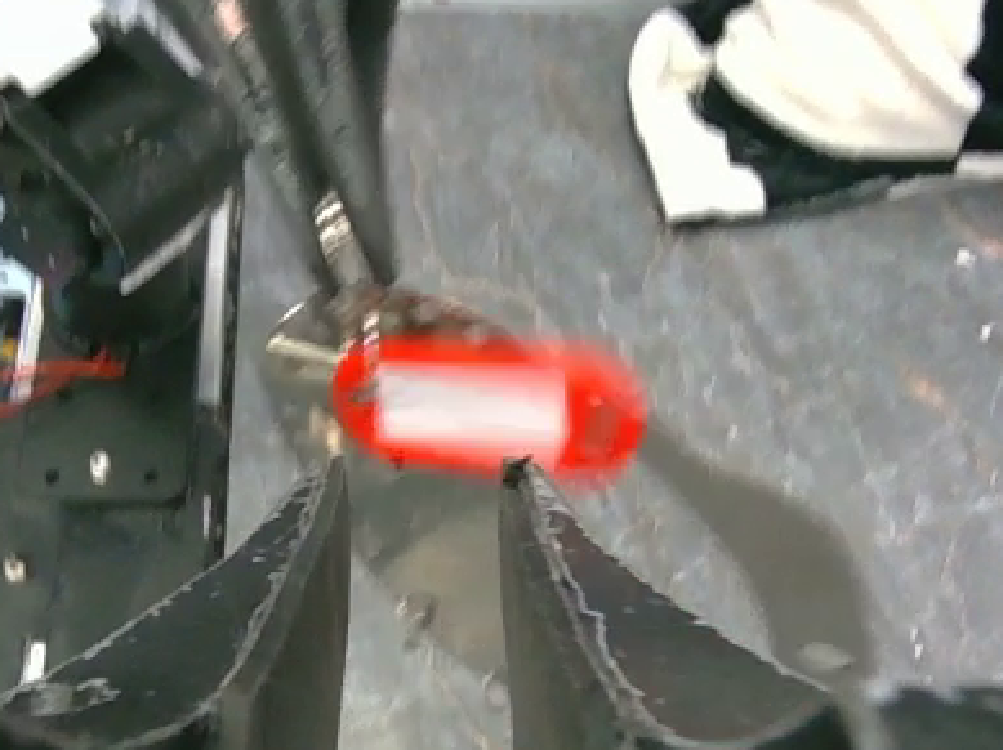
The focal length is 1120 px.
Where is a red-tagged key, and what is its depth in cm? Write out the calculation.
Pixel: (460, 405)
Opposite edges: (485, 473), (493, 341)
Size in the image = sqrt((493 - 485)**2 + (473 - 341)**2) = 132 px
True size ~ 2.1 cm
Depth = focal length * true size / size in the image = 1120 * 2.1 / 132 = 17.8 cm
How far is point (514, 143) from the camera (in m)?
0.602
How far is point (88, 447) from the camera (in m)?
0.468
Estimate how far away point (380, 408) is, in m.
0.174
